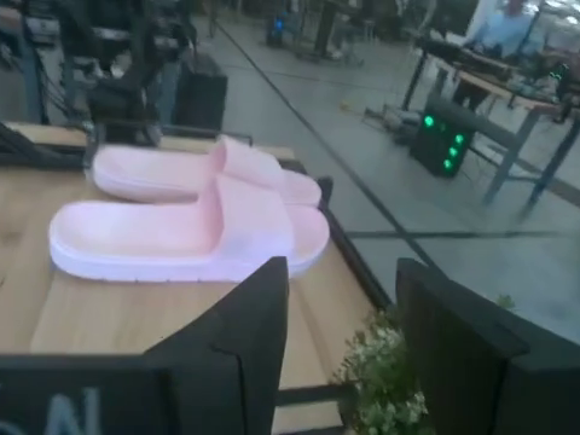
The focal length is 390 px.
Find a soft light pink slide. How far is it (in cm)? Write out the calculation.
Location: (208, 239)
Opposite edges: (50, 228), (328, 228)
Size in pixels = 328 - 50 = 278 px
Actual size: about 25.0 cm
Depth = focal length * actual size / size in pixels = 390 * 25.0 / 278 = 35.1 cm
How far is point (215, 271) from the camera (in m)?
0.34
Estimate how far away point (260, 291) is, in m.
0.09
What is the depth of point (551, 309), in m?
2.20
